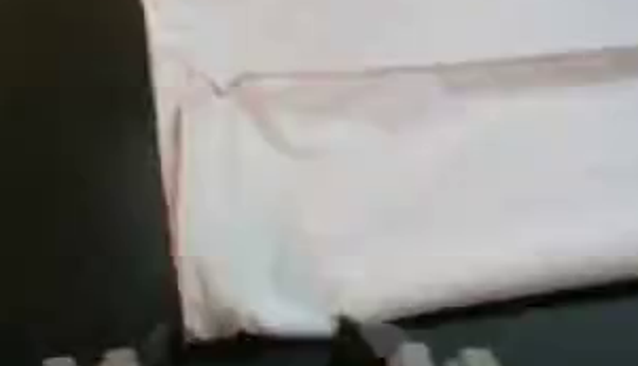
Query: What is the distance between pixel (530, 254) and pixel (338, 9), measured point to point? Answer in metres.
Result: 0.198 m
Query: Depth of pixel (15, 92) from the viewer? Answer in metres.
Result: 0.366 m
Query: Tell which is farther away: pixel (338, 9) or pixel (634, 195).
Result: pixel (338, 9)
Query: How much distance lies between pixel (350, 113) and pixel (15, 92), point to point? Answer in metres.
Result: 0.189 m
Query: Can you tell if pixel (346, 153) is closer to the camera than pixel (530, 254)? (yes/no)
Result: no
Query: how far away is pixel (350, 113) from the camera in this shot
Answer in metres.
Result: 0.313 m
Query: Pixel (333, 273) is how far from the camera? Answer in metres.
Result: 0.246 m
